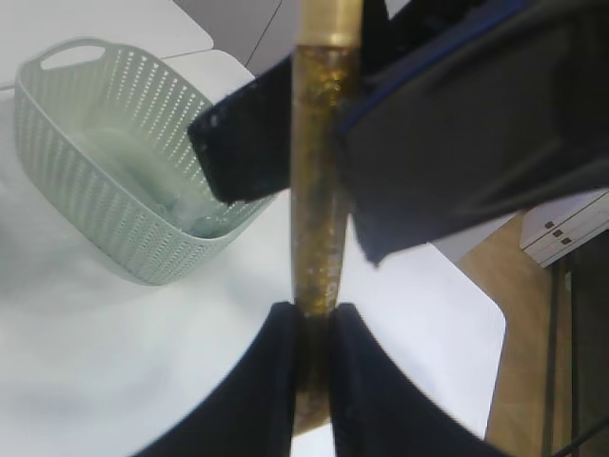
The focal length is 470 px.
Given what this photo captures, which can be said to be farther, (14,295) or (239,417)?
(14,295)

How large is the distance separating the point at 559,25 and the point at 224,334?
0.385m

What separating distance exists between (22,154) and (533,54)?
0.415 metres

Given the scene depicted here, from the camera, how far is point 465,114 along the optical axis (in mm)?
84

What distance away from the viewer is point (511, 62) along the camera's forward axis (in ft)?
0.262

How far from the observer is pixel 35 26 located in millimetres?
538

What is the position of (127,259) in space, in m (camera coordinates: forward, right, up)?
(0.388, -0.146, -0.038)

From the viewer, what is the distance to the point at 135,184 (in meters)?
0.471

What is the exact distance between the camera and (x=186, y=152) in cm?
49.2

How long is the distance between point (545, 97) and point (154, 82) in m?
0.450

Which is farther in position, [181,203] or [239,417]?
[181,203]

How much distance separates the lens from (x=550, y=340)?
2.138 m

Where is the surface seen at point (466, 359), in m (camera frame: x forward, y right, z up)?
(0.587, 0.201, -0.182)

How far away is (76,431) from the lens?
31.1cm

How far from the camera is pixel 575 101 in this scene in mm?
81

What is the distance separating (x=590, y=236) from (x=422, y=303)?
2.234m

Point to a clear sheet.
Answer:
[189, 207]

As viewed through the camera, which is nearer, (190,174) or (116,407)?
(116,407)
